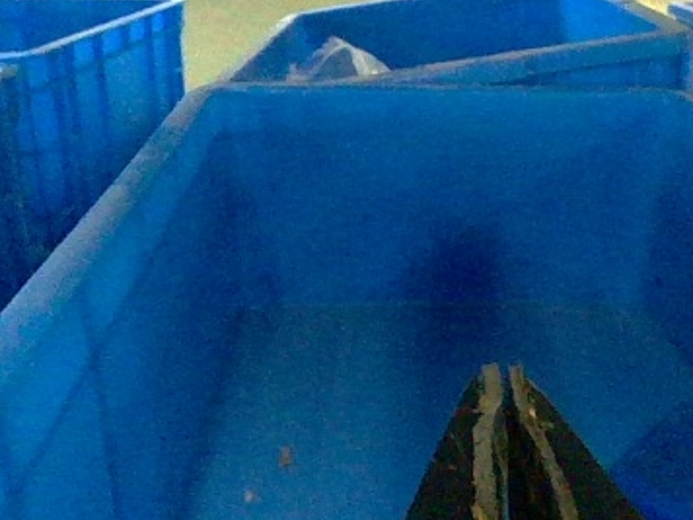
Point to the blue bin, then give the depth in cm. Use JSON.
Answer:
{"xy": [88, 258], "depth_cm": 27.7}

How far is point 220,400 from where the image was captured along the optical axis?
0.476m

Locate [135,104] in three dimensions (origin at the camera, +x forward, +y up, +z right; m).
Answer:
(0.841, 0.164, -0.218)

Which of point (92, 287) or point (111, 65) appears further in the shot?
point (111, 65)

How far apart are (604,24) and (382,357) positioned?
0.409m

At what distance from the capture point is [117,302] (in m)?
0.296

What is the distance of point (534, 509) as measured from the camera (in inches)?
3.54

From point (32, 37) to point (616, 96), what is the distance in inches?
30.80

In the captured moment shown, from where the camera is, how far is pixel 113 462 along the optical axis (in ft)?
0.944

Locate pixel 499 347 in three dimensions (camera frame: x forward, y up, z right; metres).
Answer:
(0.512, -0.058, 0.101)

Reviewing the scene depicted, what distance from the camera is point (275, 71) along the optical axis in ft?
2.570

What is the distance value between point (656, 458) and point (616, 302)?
224mm

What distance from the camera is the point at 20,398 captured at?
0.219 metres

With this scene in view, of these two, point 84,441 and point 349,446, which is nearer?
point 84,441

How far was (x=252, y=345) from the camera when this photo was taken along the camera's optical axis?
0.524 metres

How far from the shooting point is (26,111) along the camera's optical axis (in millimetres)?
616

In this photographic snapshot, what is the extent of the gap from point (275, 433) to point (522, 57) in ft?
0.968

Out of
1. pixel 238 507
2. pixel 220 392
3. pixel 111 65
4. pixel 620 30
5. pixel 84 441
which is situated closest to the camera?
pixel 84 441
